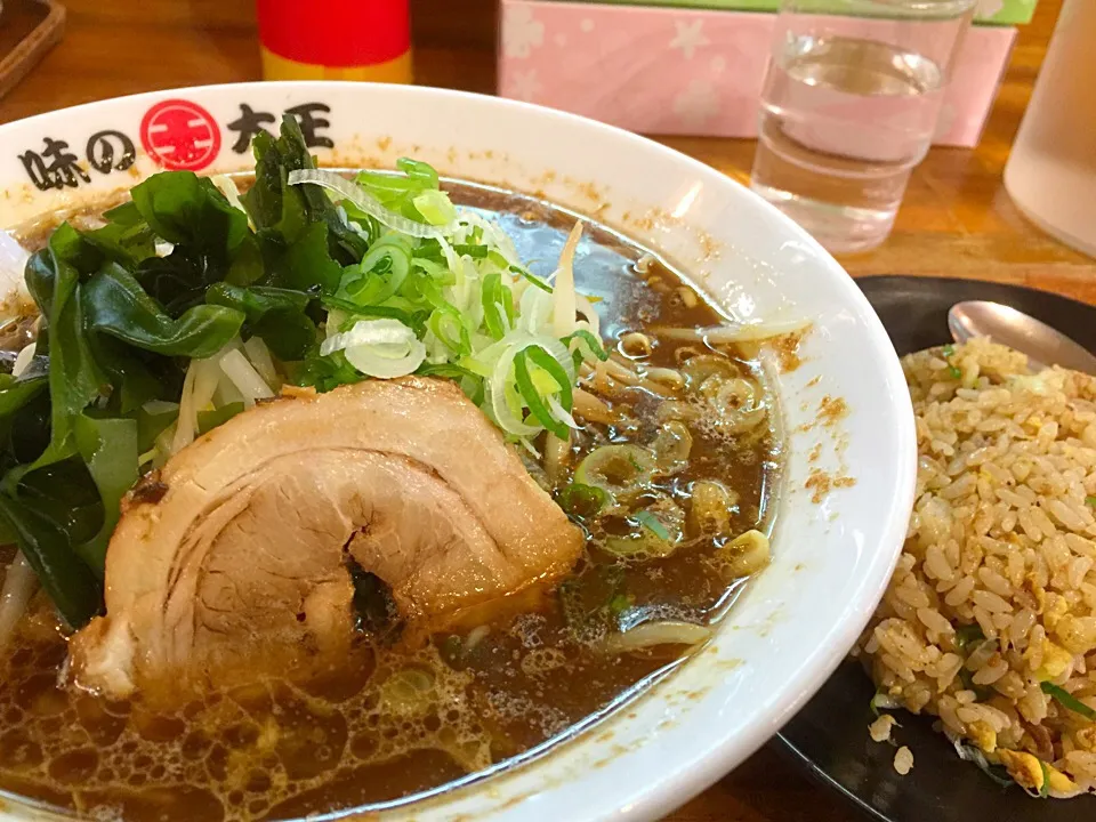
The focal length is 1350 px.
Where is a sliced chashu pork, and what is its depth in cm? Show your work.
Pixel: (303, 525)
Opposite edges: (70, 645), (518, 464)
Apparent span = sqrt((518 - 70)^2 + (645 - 464)^2) = 483 px
Physical span: about 8.5 cm
Distance = focal length * physical span / apparent span = 1350 * 8.5 / 483 = 23.8 cm
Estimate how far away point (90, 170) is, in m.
0.324
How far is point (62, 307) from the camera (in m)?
0.233
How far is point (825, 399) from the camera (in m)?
0.270
